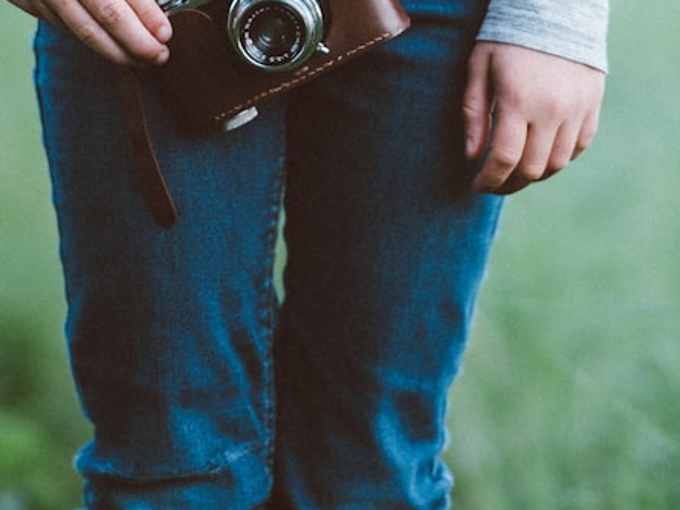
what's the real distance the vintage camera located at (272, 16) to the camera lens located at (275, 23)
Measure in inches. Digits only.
0.2
